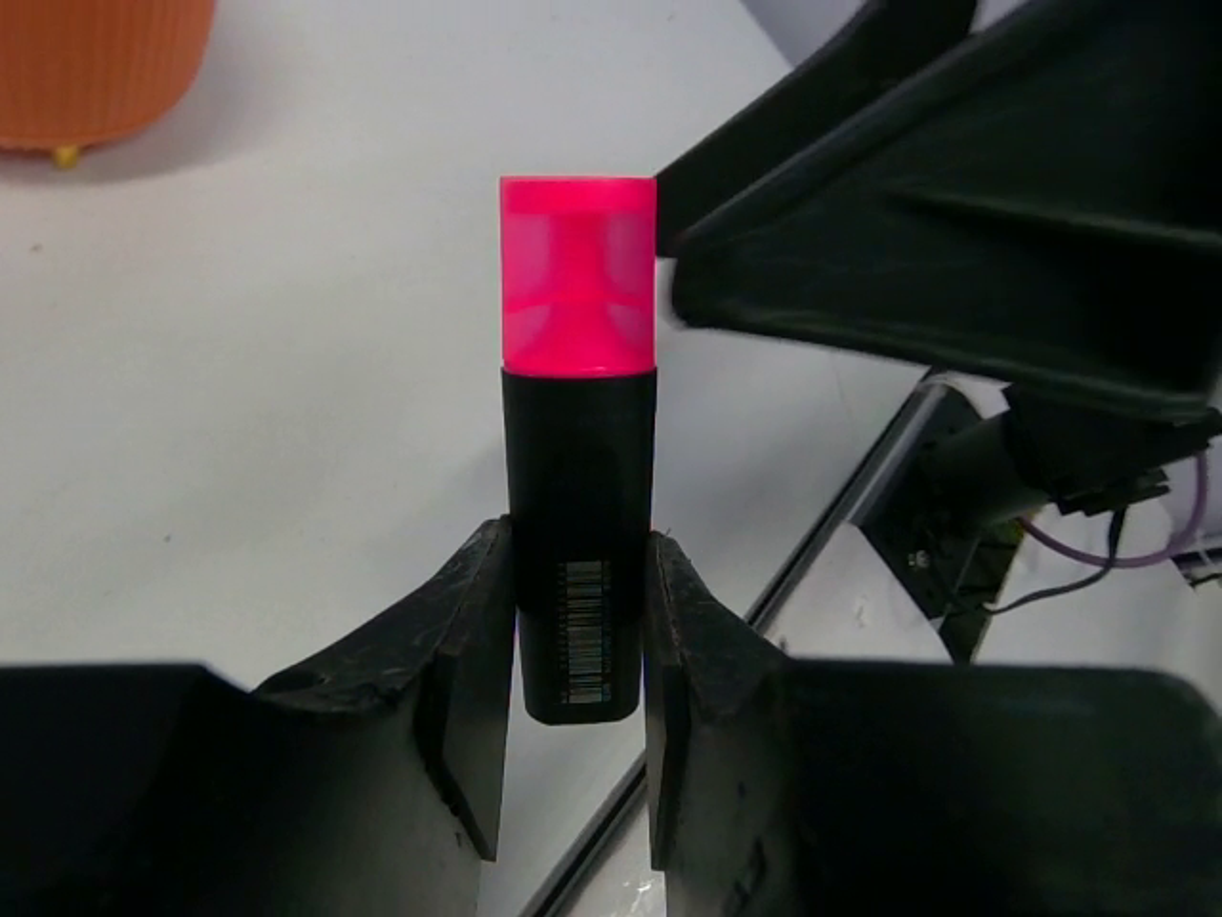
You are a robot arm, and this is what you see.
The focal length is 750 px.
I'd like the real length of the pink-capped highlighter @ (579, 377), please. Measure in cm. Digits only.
10.1
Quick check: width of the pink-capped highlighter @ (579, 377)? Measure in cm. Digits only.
2.6
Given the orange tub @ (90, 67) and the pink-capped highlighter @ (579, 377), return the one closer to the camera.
pink-capped highlighter
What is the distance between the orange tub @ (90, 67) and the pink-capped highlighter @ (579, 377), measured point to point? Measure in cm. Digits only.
21.7
